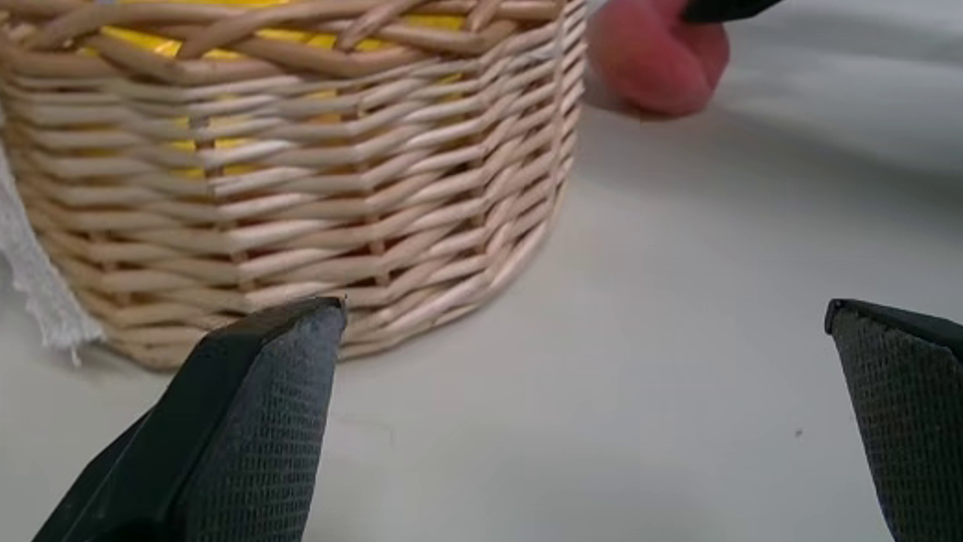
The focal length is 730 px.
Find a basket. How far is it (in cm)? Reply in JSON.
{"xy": [200, 187], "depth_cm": 16.1}
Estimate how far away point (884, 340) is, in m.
0.09
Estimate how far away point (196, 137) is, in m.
0.15
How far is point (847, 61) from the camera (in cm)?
40.9
